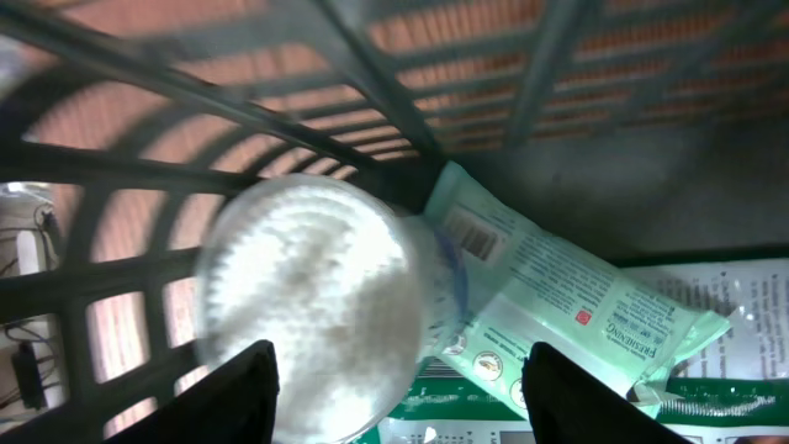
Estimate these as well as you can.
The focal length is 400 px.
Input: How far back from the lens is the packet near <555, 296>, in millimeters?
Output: 172
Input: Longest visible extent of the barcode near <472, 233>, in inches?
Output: 1.0
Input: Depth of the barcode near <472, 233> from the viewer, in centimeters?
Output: 18.3
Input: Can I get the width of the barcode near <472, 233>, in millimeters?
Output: 15
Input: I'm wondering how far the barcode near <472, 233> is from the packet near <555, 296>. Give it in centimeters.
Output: 4.4
